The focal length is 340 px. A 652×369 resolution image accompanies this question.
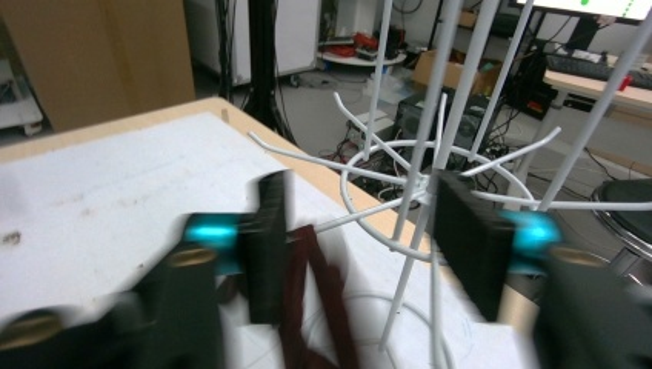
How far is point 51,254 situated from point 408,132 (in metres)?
1.520

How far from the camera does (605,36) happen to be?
2070 mm

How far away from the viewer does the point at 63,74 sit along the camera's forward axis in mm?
1612

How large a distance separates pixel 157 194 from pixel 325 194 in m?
0.233

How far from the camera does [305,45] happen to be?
2639 millimetres

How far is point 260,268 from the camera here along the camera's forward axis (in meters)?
0.073

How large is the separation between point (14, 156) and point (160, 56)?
159.6cm

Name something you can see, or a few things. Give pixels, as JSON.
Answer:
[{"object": "rack", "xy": [429, 191]}, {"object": "dark band", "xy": [311, 306]}]

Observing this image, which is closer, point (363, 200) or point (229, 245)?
point (229, 245)

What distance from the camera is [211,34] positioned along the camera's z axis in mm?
2260

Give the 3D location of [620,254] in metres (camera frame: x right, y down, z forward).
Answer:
(0.863, 0.207, 0.973)

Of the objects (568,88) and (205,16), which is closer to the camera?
(568,88)

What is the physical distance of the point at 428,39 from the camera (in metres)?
3.349

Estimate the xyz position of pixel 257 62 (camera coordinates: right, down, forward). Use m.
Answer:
(-0.297, -0.529, 1.450)

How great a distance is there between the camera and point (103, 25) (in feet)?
5.363

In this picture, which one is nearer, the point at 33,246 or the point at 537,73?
the point at 33,246

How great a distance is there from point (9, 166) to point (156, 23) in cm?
162.9

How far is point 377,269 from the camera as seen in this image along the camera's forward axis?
0.389 meters
